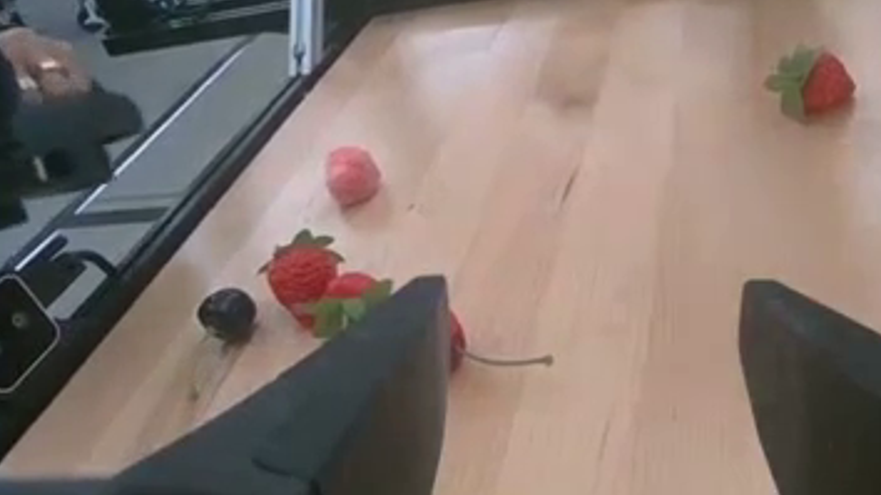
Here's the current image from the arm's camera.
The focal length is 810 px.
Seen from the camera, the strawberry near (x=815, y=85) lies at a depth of 41.9cm.
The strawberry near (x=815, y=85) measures 3.5cm across.
